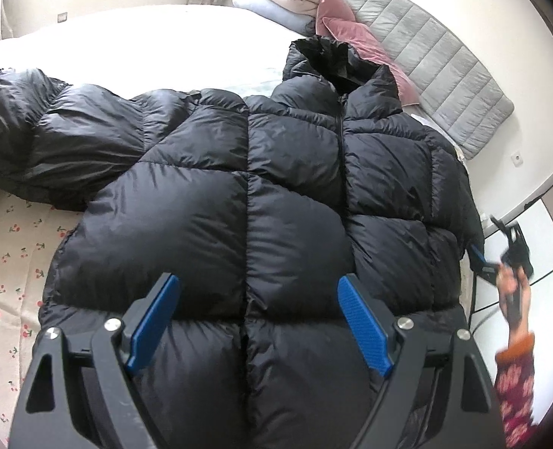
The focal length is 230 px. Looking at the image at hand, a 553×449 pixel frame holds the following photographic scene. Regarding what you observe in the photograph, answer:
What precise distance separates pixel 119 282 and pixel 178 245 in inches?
1.92

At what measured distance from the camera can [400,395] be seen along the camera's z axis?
43 millimetres

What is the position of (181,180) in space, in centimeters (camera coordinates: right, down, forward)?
(-7.5, -3.5, 17.2)

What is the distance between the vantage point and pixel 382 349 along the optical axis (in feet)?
0.218

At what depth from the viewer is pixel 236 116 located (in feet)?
0.802

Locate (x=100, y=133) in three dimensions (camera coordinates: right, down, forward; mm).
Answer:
(-161, -84, 157)

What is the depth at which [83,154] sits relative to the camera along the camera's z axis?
0.148 m

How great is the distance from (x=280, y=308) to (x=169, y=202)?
11.3 centimetres

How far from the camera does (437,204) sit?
0.897ft

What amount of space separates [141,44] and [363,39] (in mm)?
1152

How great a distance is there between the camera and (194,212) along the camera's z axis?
162 millimetres

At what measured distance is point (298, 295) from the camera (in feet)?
0.557

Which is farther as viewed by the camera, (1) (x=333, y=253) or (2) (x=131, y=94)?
(2) (x=131, y=94)

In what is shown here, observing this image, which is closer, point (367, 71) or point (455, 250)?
point (455, 250)

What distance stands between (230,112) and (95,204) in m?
0.177

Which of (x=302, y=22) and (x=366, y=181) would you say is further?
(x=302, y=22)

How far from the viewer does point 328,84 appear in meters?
0.335

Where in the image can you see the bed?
(10,265)
